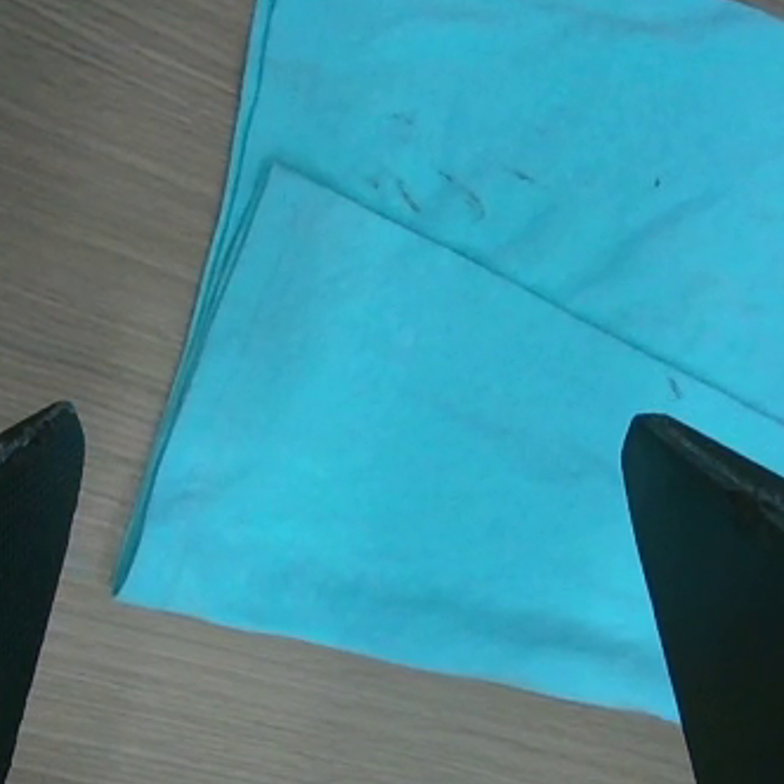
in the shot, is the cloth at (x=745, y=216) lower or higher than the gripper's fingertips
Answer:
Higher.
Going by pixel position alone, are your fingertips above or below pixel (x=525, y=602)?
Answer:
Above.
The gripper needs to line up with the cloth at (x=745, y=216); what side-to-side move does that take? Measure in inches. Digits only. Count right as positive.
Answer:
+6.0
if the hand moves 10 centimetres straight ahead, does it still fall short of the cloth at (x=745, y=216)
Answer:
Yes.
